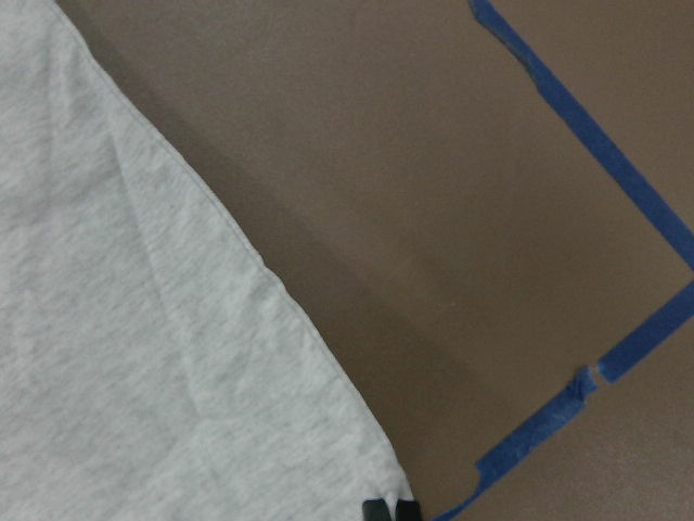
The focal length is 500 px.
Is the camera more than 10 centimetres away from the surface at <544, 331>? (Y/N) Y
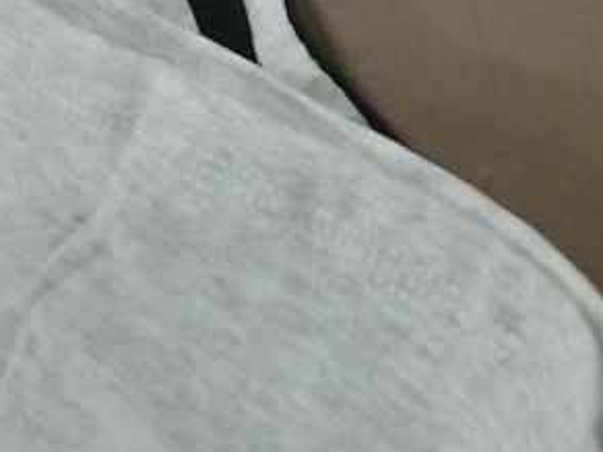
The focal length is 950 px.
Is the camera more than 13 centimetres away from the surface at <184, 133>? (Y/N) Y
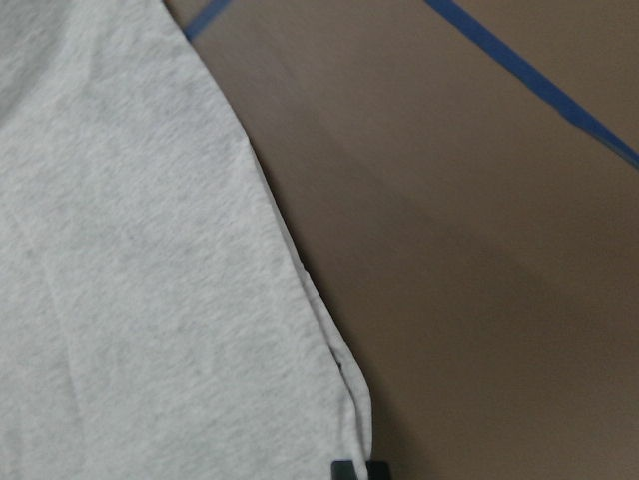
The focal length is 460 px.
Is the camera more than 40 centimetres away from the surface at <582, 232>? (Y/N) N
